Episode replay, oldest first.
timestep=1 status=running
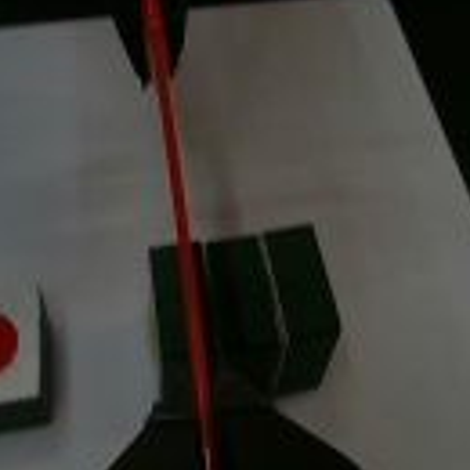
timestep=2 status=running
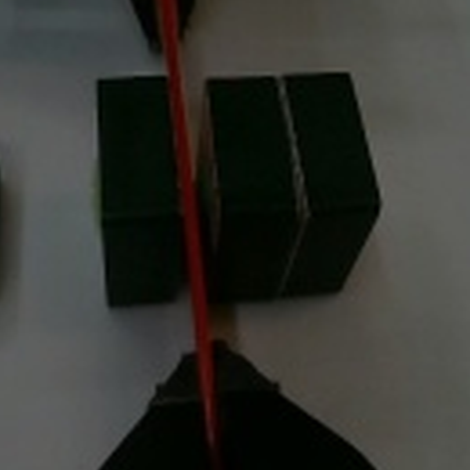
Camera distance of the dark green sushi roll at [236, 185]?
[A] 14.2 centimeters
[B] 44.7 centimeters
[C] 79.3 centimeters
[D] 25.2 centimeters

A

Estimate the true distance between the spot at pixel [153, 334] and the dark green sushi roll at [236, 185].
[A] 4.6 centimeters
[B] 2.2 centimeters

A

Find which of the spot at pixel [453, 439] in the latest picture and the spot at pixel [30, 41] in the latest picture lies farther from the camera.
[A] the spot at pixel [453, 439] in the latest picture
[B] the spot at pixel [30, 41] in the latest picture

B

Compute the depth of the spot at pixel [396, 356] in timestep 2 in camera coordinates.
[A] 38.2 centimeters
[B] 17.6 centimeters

B

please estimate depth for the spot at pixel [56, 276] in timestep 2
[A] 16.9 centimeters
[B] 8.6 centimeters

A

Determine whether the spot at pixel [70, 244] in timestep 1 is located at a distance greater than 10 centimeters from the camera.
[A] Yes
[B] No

A

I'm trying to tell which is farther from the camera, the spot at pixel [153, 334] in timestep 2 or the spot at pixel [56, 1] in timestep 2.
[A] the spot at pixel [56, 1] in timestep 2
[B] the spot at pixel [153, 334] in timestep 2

A

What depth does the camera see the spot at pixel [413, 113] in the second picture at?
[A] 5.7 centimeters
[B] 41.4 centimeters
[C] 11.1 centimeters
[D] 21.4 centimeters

D

